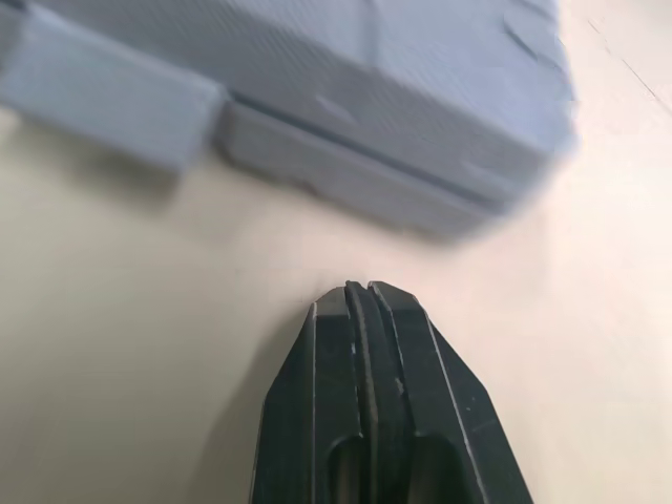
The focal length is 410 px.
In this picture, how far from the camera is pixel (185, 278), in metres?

0.088 metres

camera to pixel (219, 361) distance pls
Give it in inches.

3.3 inches

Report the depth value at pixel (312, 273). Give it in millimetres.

95 millimetres

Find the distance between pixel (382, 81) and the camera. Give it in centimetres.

7.6 centimetres

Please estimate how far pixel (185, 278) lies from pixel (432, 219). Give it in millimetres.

60 millimetres

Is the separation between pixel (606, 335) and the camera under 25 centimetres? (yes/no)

yes

